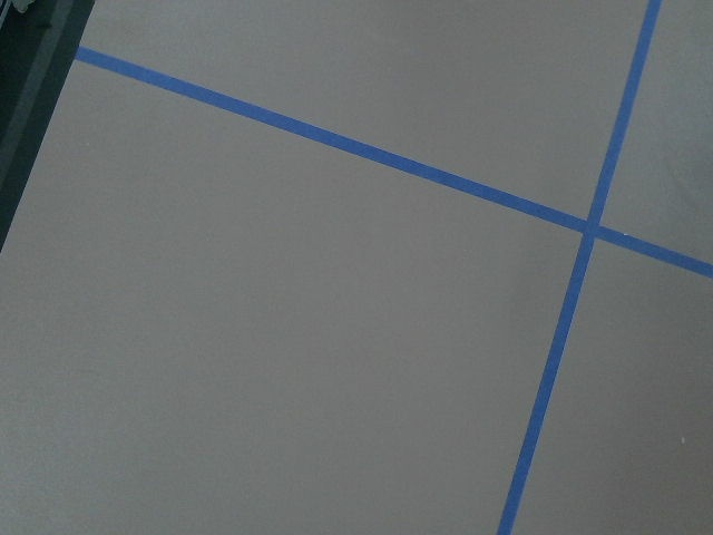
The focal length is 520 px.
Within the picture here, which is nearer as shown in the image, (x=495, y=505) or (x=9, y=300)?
(x=9, y=300)

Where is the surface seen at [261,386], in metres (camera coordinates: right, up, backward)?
(-0.068, -0.083, -0.367)

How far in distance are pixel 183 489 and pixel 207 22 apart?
0.332 m

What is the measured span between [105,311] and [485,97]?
31.6 cm

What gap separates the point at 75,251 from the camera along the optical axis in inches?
14.13

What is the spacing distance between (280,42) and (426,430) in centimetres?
30.2

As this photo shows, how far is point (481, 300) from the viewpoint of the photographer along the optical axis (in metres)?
0.383

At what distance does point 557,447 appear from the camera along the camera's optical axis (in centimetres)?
38.4

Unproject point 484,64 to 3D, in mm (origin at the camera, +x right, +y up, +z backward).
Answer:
(96, 155, -390)

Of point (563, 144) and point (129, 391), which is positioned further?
point (563, 144)

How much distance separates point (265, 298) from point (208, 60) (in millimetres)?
176

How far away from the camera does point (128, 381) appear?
359mm

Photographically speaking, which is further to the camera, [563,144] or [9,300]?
[563,144]

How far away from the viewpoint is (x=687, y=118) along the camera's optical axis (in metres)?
0.402

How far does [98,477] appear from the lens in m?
0.355

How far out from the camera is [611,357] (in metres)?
0.390

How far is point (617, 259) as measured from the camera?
393 mm

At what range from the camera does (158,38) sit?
1.213ft

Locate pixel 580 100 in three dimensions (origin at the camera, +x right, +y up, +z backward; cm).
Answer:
(17.2, 12.9, -39.5)

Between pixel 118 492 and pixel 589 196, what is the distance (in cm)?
40.2

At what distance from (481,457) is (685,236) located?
231 mm
